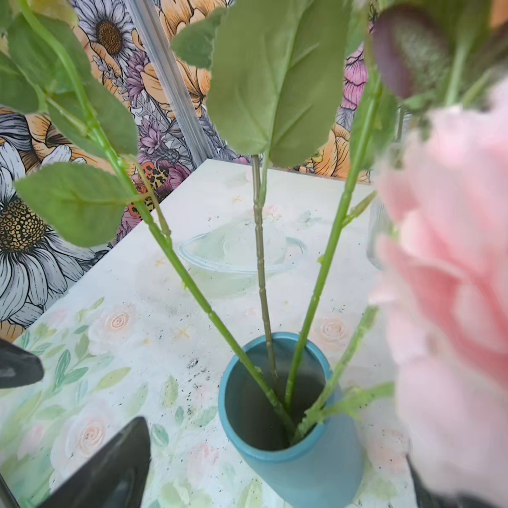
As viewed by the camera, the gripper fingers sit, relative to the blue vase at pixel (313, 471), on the left.
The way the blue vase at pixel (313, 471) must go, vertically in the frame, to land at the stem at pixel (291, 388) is up.
